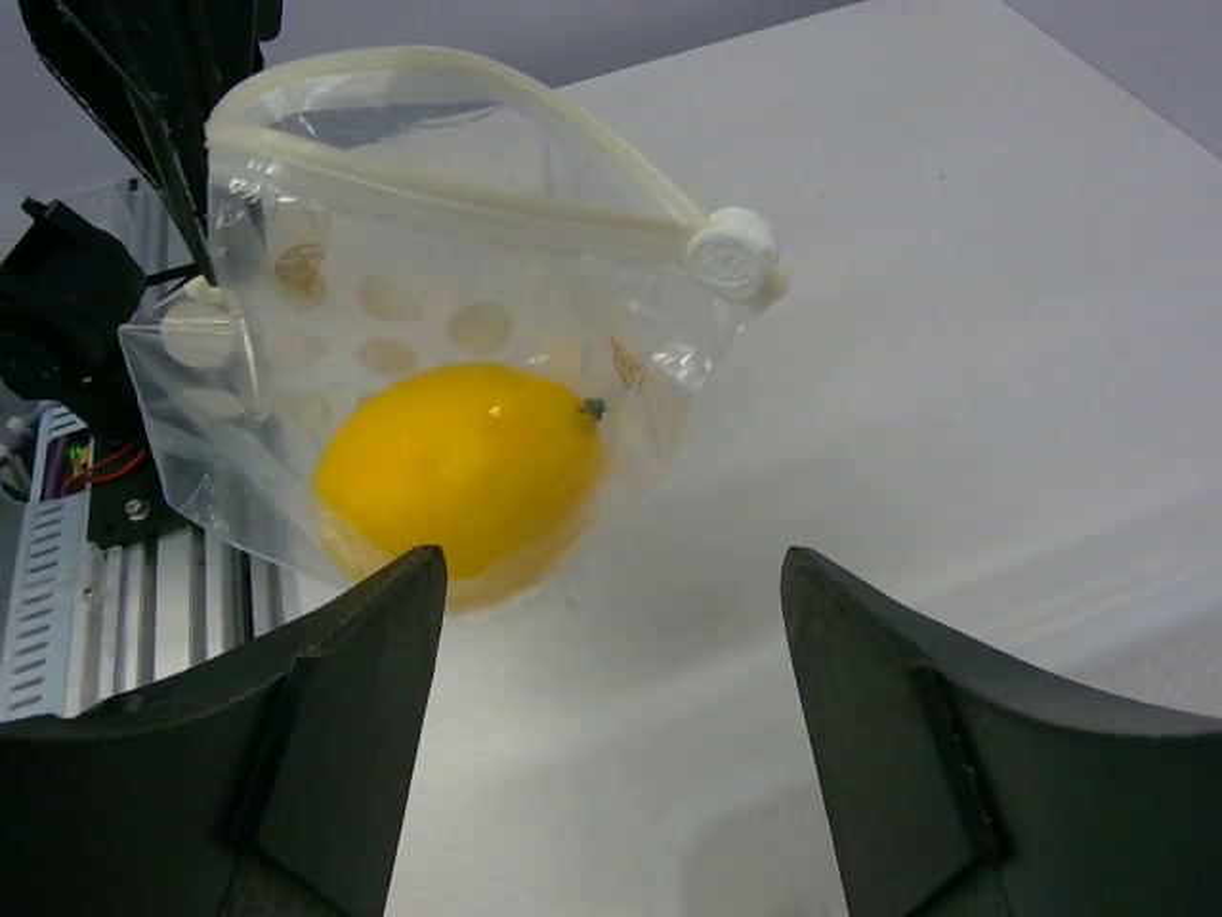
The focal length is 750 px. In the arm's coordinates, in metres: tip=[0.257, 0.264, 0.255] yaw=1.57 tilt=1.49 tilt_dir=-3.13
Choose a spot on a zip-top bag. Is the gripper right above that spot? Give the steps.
Zip-top bag: pixel (287, 316)
Going straight down, the gripper lands at: (660, 809)
Error right in the image ≈ -0.078 m
Error up in the image ≈ 0.066 m
Image right, in the arm's axes = (cos(yaw), sin(yaw)) = (cos(1.57), sin(1.57)) = (0.001, 1.000)
Image up, in the arm's axes = (-sin(yaw), cos(yaw)) = (-1.000, 0.001)
Move = error right · image right + error up · image up = -0.078 · (0.001, 1.000) + 0.066 · (-1.000, 0.001) = (-0.066, -0.078) m
New position = tip + move = (0.257, 0.264) + (-0.066, -0.078) = (0.191, 0.186) m
Distance to move = √((-0.066)² + (-0.078)²) = 0.102 m
Lined up (within 0.02 m)? 0.102 ≥ 0.02, so no
